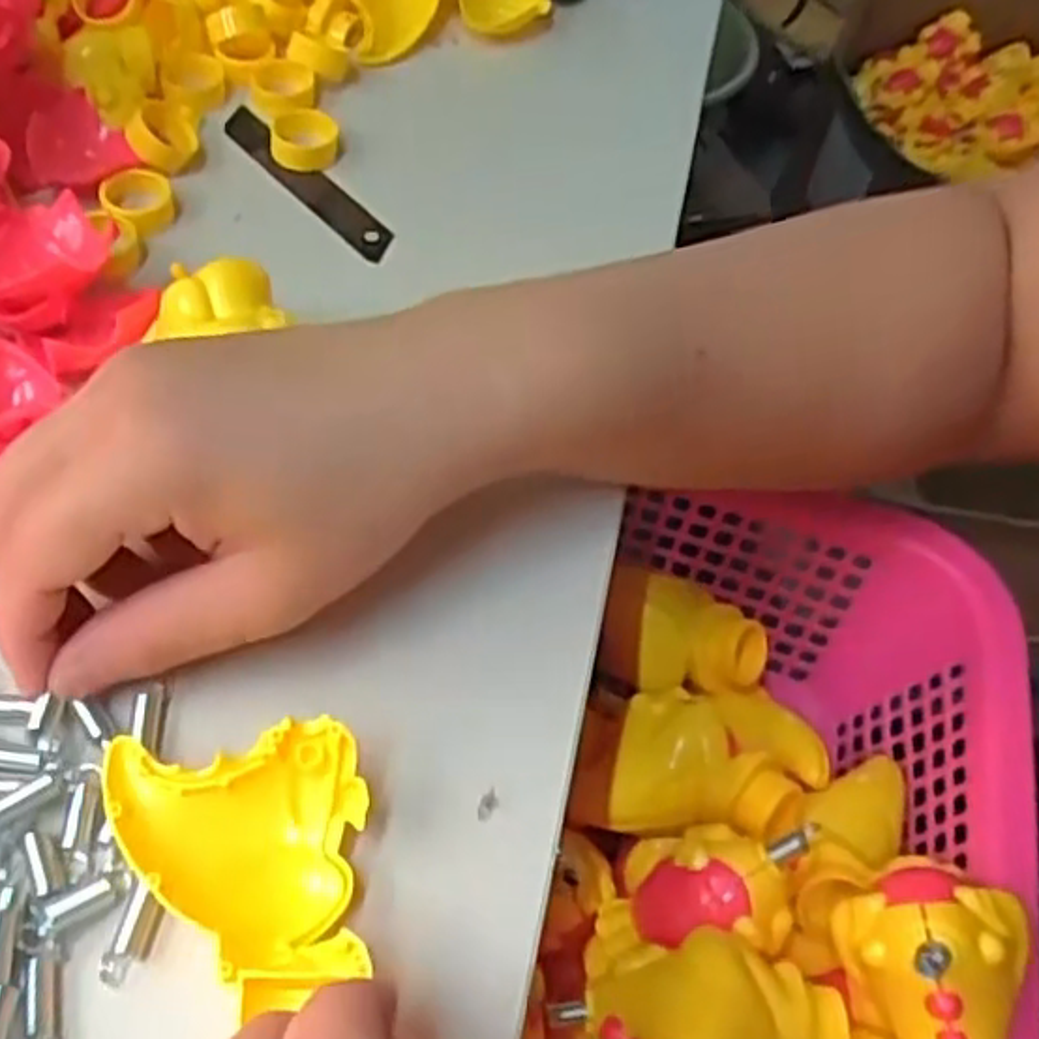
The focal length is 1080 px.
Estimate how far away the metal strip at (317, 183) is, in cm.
41.8
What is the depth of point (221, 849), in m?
0.235
